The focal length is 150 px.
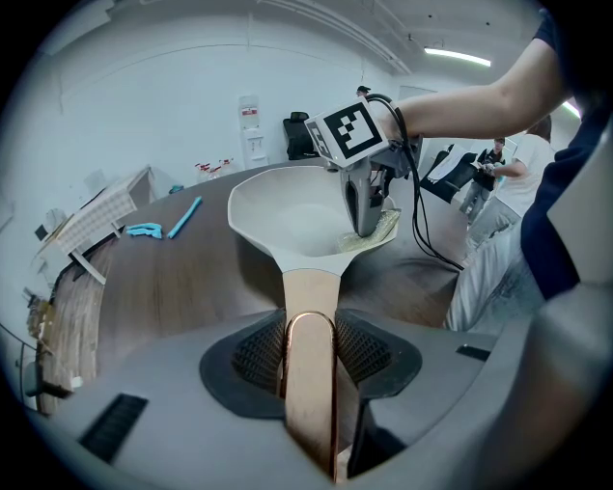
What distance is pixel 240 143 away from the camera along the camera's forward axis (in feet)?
6.03

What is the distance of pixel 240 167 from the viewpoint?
79.83 inches

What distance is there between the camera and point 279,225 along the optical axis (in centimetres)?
31.7

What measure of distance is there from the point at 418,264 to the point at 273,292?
0.29 meters

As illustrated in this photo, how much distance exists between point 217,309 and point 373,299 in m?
0.24

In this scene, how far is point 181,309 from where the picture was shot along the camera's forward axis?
18.0cm

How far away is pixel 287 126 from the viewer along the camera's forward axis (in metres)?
2.00

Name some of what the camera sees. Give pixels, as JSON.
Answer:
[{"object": "handle", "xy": [309, 291]}]

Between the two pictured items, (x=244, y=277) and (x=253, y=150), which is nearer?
(x=244, y=277)

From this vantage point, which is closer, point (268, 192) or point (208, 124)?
point (268, 192)

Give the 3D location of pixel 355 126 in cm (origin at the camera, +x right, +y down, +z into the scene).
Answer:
(5.0, -12.0, 11.9)

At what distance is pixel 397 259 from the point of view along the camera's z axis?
266mm

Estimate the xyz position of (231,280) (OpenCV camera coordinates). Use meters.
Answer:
(-0.125, 0.059, 0.225)

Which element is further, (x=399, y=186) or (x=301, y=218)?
(x=399, y=186)

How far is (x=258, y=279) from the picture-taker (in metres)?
0.23

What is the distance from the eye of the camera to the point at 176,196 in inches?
16.81

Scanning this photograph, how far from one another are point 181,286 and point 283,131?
279.2cm

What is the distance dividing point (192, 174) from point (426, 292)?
8.683 feet
